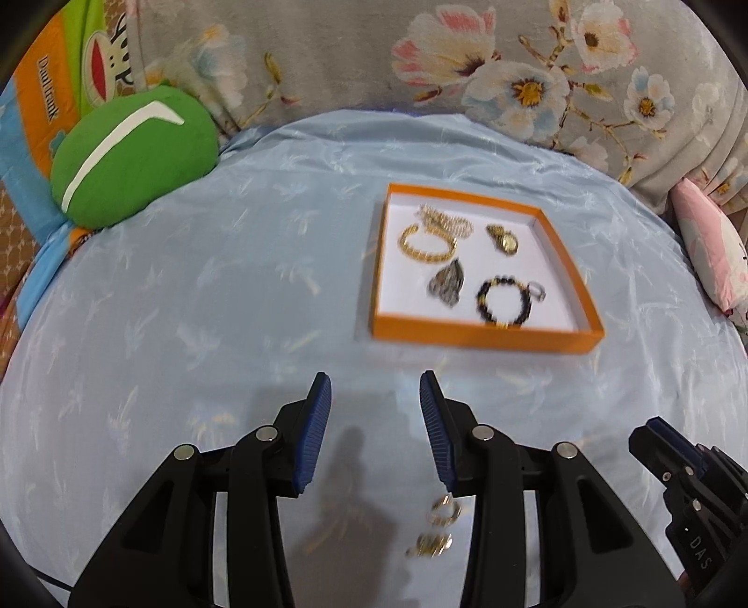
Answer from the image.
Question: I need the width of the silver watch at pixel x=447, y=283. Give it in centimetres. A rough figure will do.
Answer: approximately 3 cm

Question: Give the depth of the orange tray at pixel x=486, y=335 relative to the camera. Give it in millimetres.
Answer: approximately 200 mm

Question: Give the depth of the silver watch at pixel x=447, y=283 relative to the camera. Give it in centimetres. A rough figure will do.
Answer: approximately 25 cm

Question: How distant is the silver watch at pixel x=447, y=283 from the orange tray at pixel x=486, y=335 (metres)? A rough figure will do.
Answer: approximately 0.07 m

